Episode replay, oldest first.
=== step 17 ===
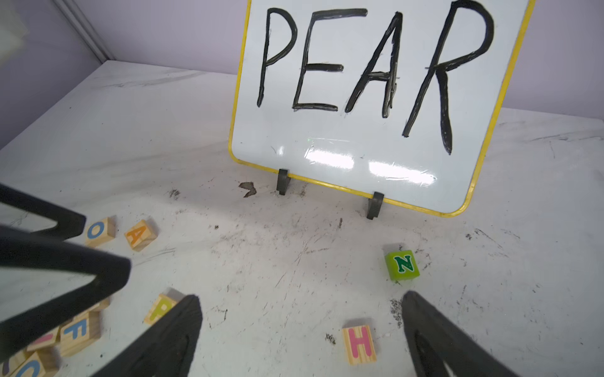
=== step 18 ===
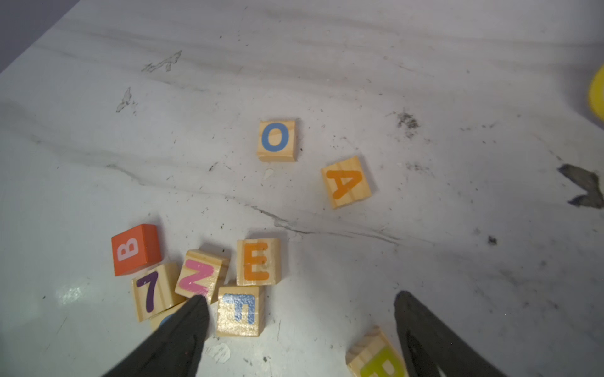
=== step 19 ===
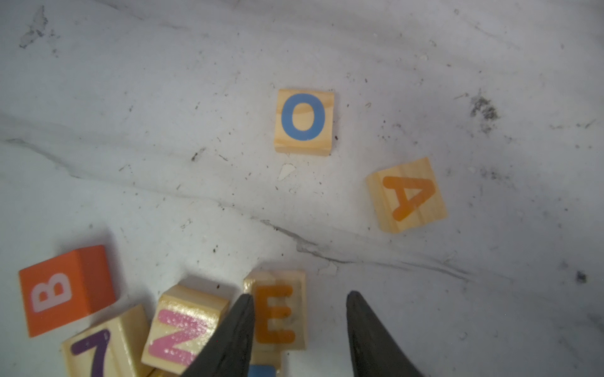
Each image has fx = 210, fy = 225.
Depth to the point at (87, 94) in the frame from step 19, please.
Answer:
12.6cm
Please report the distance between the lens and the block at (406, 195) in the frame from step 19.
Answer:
10.6cm
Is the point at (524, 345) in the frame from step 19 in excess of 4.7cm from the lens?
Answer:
Yes
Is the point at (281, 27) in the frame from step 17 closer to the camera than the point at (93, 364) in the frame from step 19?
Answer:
No
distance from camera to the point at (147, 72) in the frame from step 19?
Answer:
12.8cm
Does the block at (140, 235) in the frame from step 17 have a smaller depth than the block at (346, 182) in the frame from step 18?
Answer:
No
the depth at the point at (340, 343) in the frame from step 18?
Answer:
14.5cm
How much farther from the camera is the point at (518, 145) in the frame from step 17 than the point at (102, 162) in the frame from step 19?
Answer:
24.3cm
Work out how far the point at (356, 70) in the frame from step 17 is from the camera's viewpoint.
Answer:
28.6cm
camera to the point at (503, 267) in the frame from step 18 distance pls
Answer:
14.3cm
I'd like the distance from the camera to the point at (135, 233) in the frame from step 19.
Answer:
11.7cm
